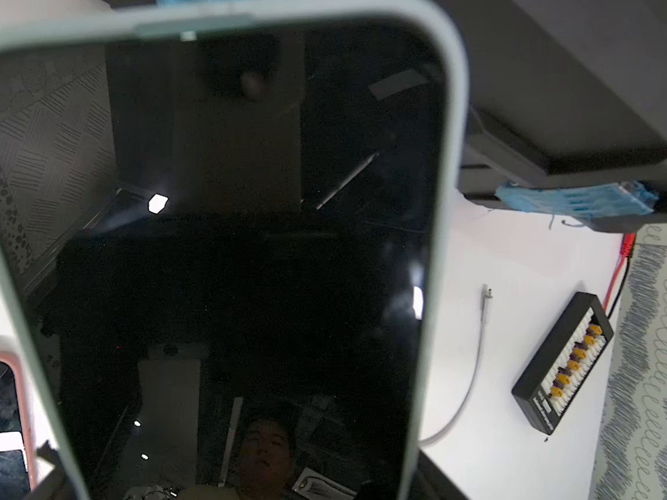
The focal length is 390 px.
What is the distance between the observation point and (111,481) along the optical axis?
0.079 metres

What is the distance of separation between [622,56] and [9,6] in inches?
10.82

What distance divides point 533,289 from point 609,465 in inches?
12.29

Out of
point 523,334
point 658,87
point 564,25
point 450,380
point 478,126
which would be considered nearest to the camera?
point 564,25

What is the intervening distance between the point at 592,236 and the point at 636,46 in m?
0.388

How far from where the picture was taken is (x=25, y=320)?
62 mm

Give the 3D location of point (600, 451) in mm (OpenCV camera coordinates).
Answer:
(346, 253, 620)

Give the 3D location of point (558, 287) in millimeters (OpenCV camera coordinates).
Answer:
(234, 38, 488)

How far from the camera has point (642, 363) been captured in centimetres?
58.9

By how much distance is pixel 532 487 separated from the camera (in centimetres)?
51.6

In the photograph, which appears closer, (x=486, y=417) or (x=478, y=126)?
(x=478, y=126)

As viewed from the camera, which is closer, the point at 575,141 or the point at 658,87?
the point at 658,87

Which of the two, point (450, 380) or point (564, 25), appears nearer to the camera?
point (564, 25)

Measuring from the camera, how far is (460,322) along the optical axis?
0.407m

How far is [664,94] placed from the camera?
18.4 centimetres

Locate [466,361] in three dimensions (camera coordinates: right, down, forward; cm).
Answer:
(12.2, 10.2, 41.9)

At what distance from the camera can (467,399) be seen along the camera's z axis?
42.9 centimetres

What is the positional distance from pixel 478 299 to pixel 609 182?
0.645 ft

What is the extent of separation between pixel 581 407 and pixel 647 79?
478 mm

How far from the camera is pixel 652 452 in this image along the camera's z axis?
0.581 metres

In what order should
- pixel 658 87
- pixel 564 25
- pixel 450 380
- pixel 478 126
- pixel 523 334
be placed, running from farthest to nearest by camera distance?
pixel 523 334 → pixel 450 380 → pixel 478 126 → pixel 658 87 → pixel 564 25

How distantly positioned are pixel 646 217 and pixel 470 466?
28.9 cm

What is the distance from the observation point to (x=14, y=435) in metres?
0.196
